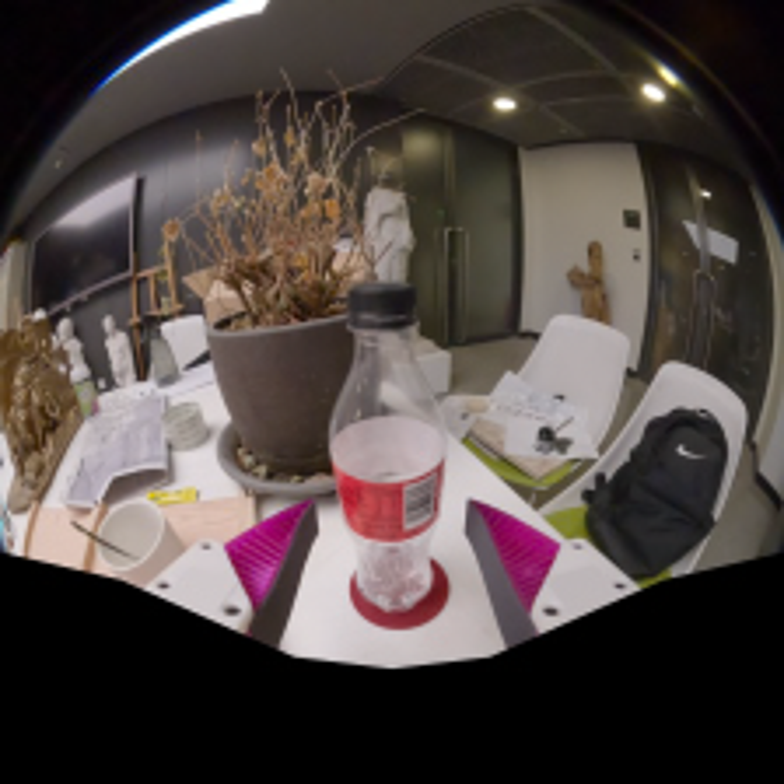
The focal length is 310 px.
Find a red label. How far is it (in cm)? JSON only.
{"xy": [372, 509], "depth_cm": 14.1}
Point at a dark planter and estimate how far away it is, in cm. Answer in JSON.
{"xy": [281, 386], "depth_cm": 29.0}
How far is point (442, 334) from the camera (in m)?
3.19
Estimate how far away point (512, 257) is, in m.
3.29
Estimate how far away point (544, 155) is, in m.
2.58
